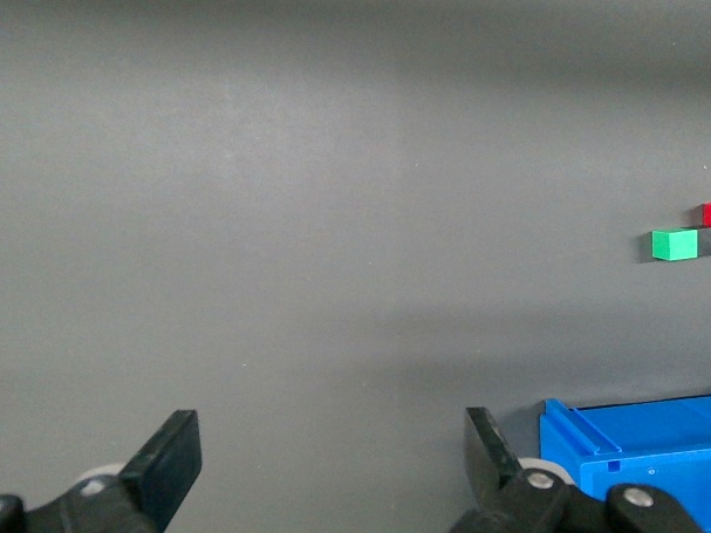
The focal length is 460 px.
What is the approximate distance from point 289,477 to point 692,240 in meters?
0.603

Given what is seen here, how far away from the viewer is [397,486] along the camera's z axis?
2.052 ft

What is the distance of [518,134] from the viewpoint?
56.0 cm

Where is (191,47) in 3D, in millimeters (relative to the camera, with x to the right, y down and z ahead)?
(-195, -260, 539)

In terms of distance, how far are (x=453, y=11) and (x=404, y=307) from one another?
36.7 cm

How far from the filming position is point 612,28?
0.544 m

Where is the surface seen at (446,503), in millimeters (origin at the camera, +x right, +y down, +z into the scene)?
(128, 332, 631)

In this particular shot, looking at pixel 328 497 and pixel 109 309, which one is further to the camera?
pixel 328 497

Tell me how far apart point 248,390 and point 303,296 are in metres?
0.147

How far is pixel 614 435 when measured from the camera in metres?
0.525

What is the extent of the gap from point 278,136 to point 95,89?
0.224 meters

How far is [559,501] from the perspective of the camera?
9.7 centimetres

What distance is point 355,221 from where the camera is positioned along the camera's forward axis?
0.573m

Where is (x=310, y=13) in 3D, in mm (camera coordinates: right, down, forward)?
(-53, -300, 536)

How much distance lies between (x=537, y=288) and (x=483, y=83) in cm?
26.8

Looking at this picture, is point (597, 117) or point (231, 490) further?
point (231, 490)

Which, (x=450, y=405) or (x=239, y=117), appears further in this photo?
(x=450, y=405)

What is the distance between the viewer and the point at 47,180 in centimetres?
55.8

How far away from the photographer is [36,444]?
1.988ft

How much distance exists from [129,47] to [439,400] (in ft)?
1.924

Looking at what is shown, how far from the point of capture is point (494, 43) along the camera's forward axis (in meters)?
0.545
